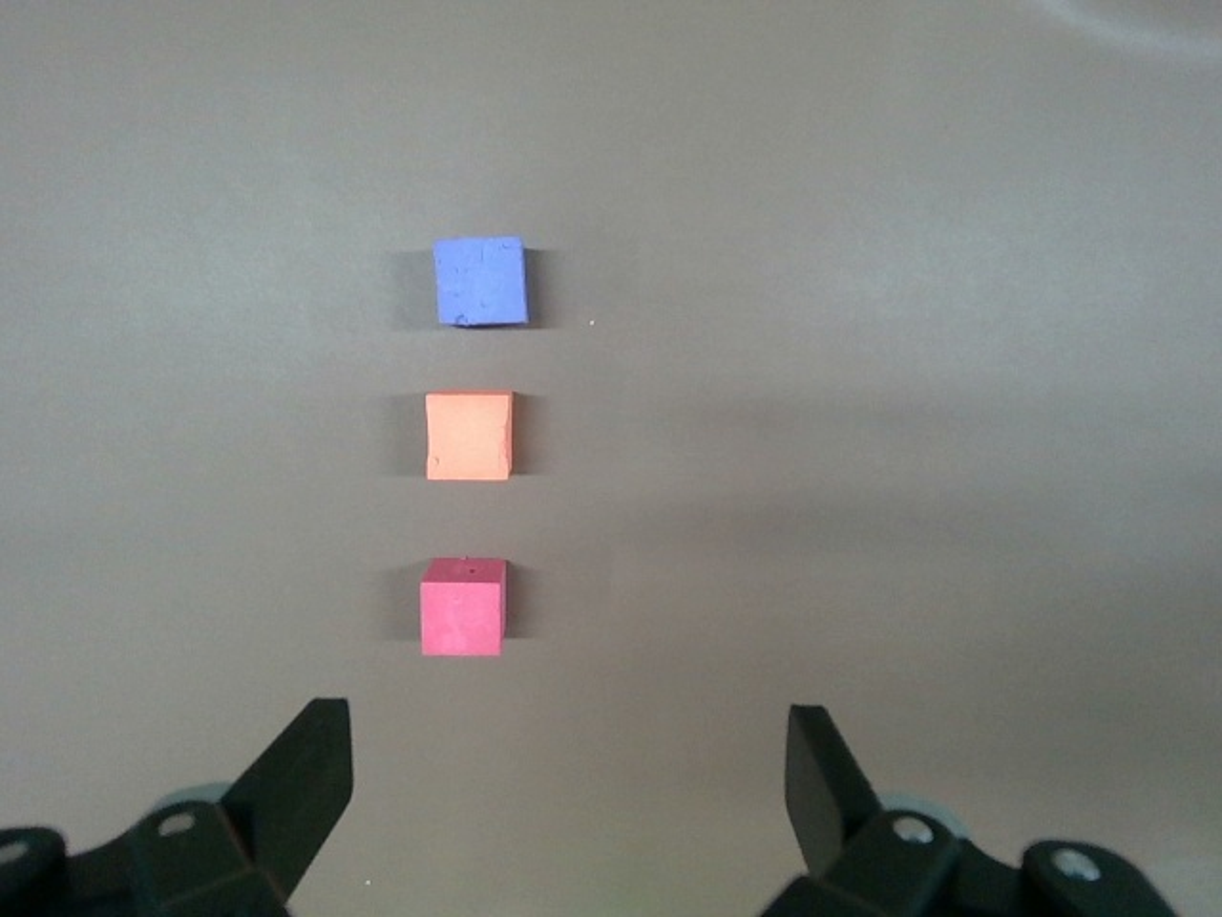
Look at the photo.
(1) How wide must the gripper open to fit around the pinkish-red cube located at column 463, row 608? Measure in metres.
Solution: About 0.065m, judging by the image.
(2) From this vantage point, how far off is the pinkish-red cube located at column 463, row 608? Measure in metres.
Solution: 0.563m.
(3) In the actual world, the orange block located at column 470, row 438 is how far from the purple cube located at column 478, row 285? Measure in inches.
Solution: approx 4.3in
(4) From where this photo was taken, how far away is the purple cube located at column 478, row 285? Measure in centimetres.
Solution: Close to 52.4cm.
